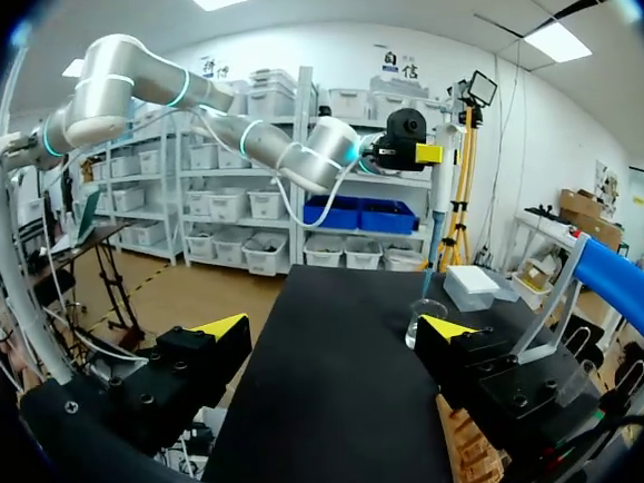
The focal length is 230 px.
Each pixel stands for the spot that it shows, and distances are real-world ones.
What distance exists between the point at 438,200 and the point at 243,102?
1892mm

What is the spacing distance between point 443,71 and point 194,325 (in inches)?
123.68

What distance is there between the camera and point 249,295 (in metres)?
1.81

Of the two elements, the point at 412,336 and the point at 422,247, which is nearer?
the point at 412,336

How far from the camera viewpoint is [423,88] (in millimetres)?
1786

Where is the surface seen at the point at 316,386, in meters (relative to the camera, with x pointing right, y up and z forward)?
(-0.011, -0.221, 0.309)

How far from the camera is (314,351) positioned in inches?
15.04

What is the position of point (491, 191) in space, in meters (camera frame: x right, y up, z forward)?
(1.813, 0.527, 2.010)

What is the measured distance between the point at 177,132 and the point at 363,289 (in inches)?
85.23

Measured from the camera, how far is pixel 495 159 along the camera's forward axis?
6.187 ft

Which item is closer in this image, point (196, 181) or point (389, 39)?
point (389, 39)

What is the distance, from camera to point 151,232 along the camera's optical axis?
2215mm

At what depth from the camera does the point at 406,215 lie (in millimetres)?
1844

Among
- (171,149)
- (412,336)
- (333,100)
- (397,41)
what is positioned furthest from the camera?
(171,149)

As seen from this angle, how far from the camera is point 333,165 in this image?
0.48m

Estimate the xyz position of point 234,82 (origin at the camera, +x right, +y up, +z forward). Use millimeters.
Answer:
(-751, 1301, 1523)

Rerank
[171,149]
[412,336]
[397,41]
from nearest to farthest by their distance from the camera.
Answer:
1. [412,336]
2. [397,41]
3. [171,149]

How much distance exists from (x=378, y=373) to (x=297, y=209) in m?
1.57

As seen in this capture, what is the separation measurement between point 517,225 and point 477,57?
76.46 inches

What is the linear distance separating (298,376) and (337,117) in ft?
5.46

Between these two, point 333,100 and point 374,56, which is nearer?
point 333,100

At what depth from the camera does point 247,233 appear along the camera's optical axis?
2139mm

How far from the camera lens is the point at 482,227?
7.083ft
